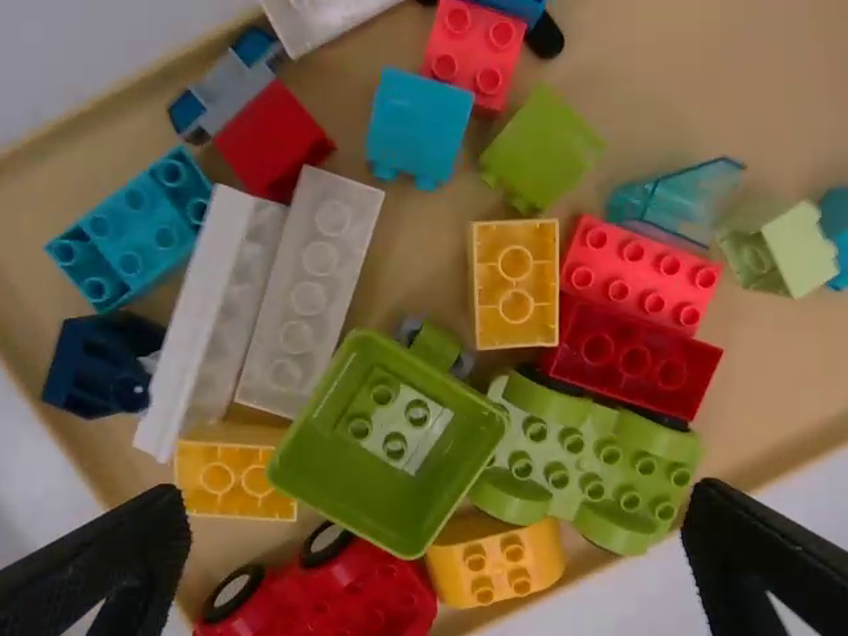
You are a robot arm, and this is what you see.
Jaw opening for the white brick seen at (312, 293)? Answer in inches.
1.3 in
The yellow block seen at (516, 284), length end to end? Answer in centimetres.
4.8 cm
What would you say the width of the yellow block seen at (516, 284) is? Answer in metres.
0.033 m
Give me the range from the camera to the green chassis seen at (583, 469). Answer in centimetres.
20.8 cm
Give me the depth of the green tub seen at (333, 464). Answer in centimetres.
18.4 cm
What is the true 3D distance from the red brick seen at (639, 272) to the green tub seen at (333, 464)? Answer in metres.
0.139 m
